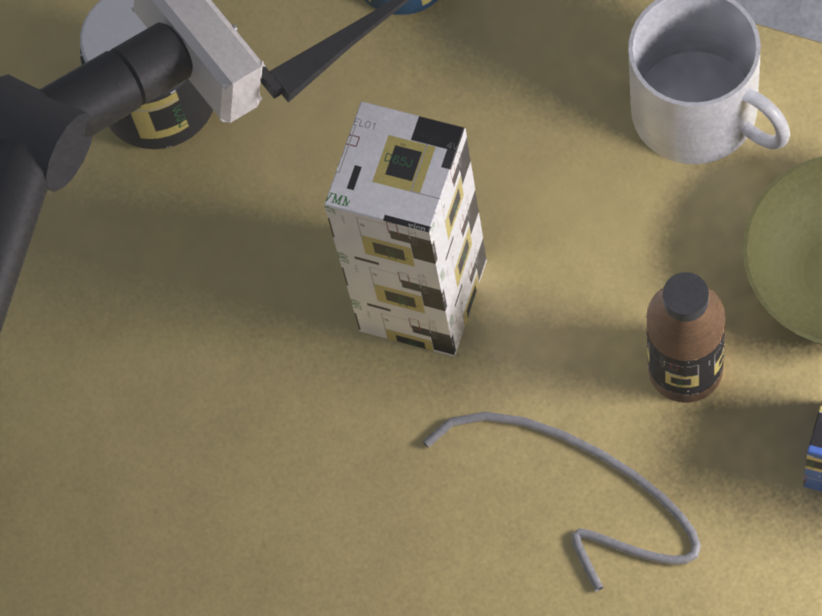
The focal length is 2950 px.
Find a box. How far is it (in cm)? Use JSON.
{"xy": [408, 227], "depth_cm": 187.2}
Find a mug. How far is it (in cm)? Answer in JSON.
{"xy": [698, 71], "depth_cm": 213.8}
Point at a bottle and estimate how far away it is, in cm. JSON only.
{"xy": [685, 338], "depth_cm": 195.1}
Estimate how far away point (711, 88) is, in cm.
213.2
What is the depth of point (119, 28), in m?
2.078
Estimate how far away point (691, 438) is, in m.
2.040
